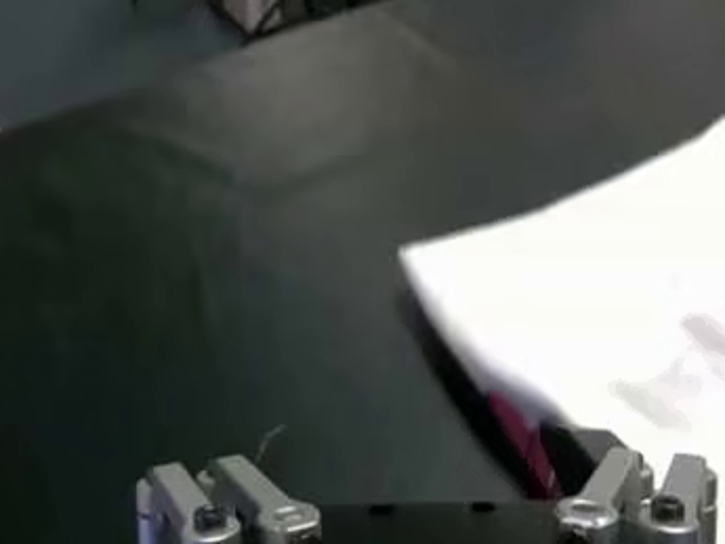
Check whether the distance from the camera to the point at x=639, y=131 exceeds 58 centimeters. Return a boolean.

false

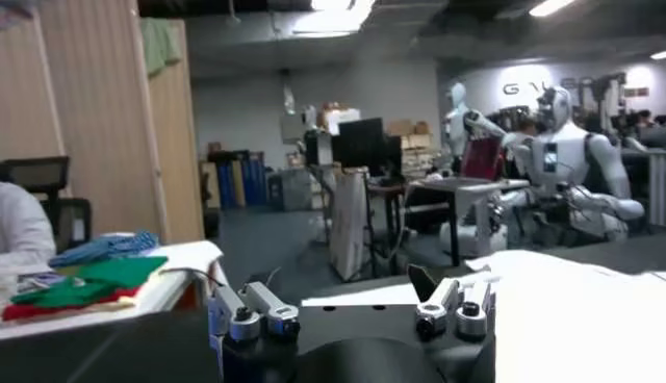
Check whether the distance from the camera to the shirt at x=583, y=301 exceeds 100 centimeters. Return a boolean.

false

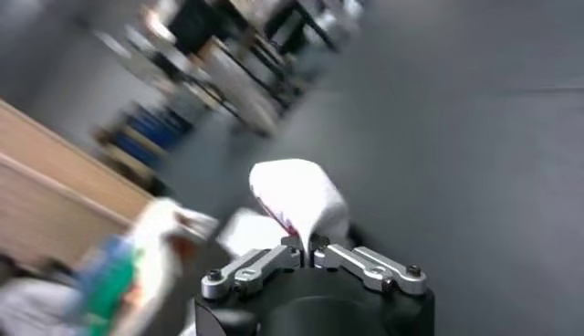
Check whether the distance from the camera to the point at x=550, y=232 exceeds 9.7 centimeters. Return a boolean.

true

